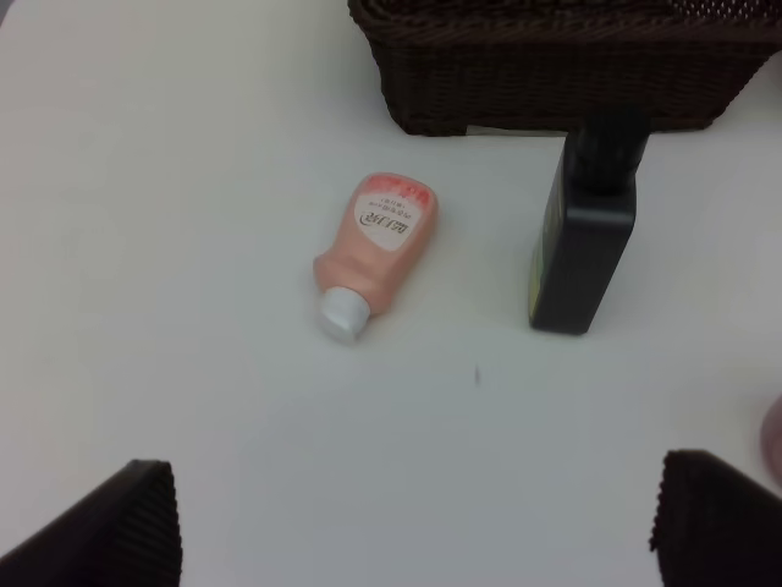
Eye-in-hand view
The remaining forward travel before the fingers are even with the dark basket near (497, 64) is 386 mm.
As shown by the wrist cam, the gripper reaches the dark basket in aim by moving up.
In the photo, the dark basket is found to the right of the gripper.
